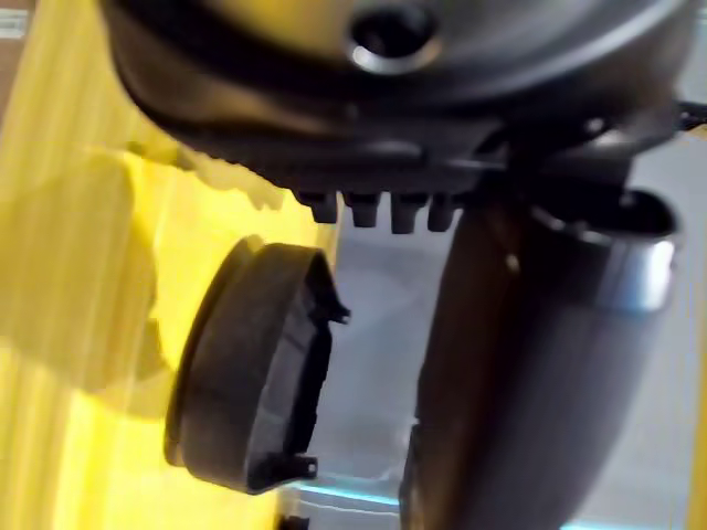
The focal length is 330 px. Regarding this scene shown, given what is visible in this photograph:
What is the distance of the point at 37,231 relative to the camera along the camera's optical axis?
0.10 meters

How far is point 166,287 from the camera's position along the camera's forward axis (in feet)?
0.41

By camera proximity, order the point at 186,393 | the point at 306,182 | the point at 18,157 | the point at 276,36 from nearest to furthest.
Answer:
the point at 276,36, the point at 306,182, the point at 18,157, the point at 186,393

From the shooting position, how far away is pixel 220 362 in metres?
0.15

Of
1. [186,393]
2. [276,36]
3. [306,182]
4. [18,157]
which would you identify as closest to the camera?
[276,36]

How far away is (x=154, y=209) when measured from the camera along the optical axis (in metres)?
0.11

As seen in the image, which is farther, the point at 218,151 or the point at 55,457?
the point at 55,457

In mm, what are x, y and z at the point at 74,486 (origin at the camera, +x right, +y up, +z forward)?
(-90, -63, 100)

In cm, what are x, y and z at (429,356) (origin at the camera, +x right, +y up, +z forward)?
(1.4, -1.7, 7.7)

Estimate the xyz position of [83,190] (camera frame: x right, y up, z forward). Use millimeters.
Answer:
(-86, 28, 99)

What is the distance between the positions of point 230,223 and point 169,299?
2.15 inches

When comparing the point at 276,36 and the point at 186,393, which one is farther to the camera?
the point at 186,393

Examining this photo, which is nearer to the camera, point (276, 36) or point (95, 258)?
point (276, 36)

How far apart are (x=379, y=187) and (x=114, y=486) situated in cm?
13.7

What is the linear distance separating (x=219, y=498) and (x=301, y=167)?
0.24m

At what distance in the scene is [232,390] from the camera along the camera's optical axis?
0.483 ft

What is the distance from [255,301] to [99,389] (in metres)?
0.07

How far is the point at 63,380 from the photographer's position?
0.10 metres

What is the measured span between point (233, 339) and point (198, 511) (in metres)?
0.11

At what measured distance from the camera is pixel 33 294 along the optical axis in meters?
0.10

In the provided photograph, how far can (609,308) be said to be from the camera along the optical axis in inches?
1.68

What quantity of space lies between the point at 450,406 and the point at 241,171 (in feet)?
0.52

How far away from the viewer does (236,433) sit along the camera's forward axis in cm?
14.5
